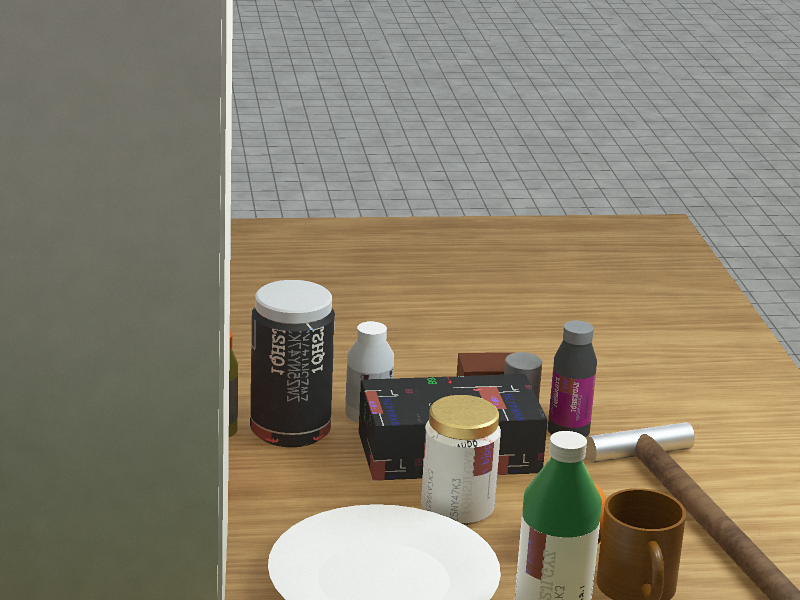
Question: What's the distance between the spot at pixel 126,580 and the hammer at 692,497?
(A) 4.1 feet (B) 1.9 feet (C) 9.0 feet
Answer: B

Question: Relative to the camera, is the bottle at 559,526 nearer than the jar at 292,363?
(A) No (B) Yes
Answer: B

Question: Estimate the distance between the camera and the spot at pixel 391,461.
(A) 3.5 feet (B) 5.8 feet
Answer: B

